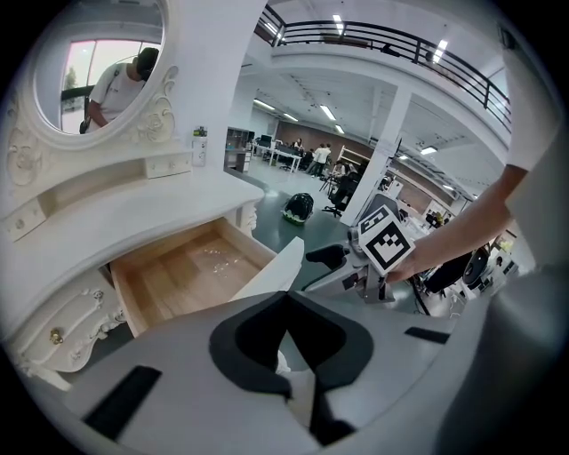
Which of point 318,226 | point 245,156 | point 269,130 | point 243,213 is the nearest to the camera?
point 243,213

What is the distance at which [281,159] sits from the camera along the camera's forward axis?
5321 mm

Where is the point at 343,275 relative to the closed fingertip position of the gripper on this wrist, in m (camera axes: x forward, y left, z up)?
(0.067, -0.076, -0.015)

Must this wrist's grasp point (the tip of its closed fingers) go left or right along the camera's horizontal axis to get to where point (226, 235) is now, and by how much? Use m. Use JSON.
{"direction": "left", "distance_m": 0.192}

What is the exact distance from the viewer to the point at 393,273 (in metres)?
0.184

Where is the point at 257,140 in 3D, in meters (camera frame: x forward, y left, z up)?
(4.837, 1.132, 3.578)

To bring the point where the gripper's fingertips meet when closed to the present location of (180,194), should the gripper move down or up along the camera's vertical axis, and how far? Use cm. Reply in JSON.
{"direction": "up", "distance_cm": 14.9}

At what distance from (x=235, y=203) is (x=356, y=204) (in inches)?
86.23

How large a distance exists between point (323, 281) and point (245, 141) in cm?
455.4

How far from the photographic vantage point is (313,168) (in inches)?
198.38

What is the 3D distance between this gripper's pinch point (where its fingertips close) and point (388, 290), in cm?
22.3

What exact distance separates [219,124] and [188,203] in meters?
0.544

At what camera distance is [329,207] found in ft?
9.659

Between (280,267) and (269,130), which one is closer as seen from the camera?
(280,267)

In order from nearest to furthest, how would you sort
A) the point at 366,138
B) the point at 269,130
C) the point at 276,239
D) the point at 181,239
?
the point at 181,239 → the point at 276,239 → the point at 366,138 → the point at 269,130

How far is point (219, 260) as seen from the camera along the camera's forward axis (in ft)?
1.135

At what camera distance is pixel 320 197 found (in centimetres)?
355.0

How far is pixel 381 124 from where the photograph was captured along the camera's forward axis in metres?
2.949

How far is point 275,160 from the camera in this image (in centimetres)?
522.1

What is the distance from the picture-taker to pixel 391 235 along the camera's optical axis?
0.151 m

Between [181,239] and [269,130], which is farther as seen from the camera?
[269,130]

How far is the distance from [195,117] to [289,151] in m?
5.101

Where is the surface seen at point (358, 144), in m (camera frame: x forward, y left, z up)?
(4.653, -3.095, 3.524)

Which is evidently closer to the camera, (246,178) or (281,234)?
(281,234)

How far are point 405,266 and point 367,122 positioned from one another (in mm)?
5289

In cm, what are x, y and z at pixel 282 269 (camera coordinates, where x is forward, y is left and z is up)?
(25.9, 0.6, -8.3)

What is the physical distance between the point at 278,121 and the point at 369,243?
279.77 inches
